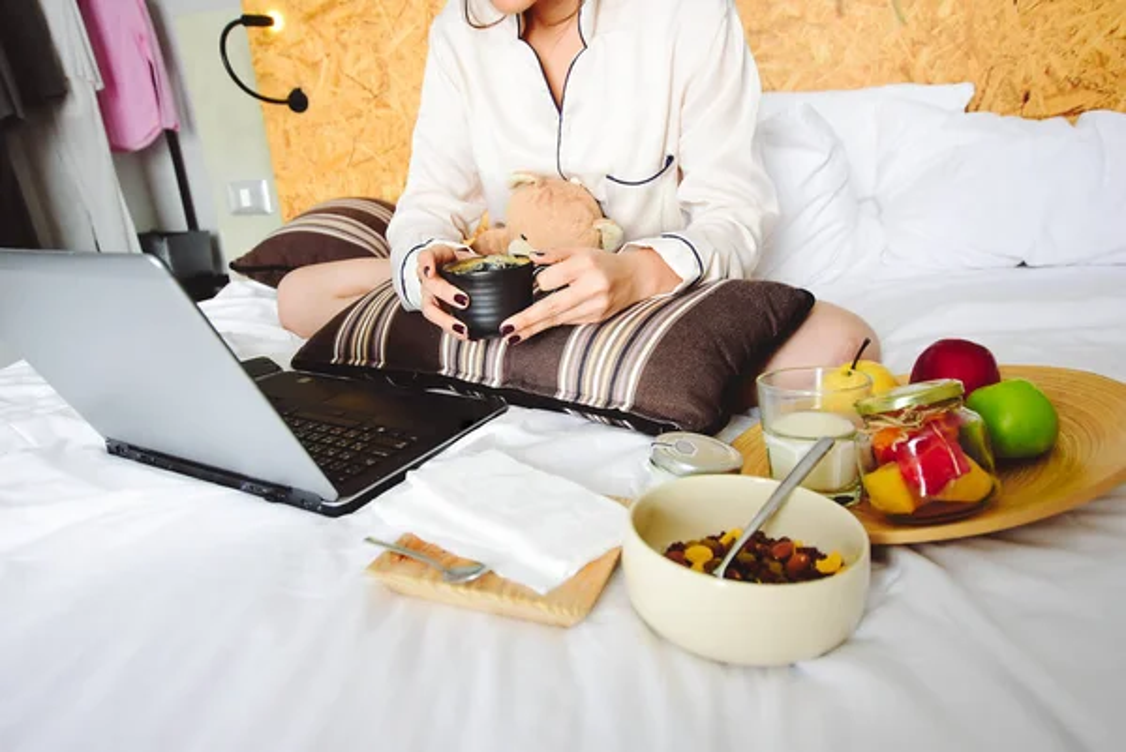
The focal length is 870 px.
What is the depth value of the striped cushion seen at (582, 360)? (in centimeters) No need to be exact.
Approx. 78 cm.
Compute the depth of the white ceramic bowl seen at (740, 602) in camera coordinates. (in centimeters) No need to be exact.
Approx. 45 cm.
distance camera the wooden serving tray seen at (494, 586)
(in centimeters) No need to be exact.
Approx. 52 cm.
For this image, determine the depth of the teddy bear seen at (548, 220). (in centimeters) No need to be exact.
Approx. 91 cm.
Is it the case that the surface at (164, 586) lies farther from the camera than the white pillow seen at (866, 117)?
No.
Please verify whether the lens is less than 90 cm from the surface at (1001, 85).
No.
